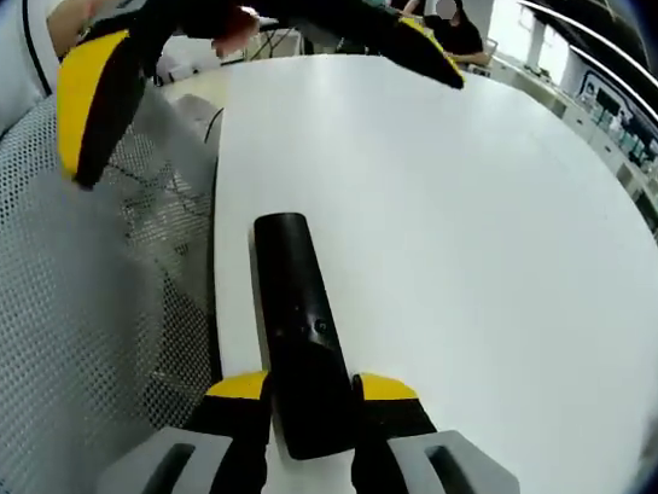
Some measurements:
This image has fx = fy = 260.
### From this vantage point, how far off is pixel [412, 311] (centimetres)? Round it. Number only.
16

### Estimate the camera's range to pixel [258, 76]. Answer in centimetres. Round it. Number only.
42

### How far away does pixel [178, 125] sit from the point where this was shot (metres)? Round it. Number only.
0.21

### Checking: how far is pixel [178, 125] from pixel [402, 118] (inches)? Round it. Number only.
11

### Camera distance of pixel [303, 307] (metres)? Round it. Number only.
0.13

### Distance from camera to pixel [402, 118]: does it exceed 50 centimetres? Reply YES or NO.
NO

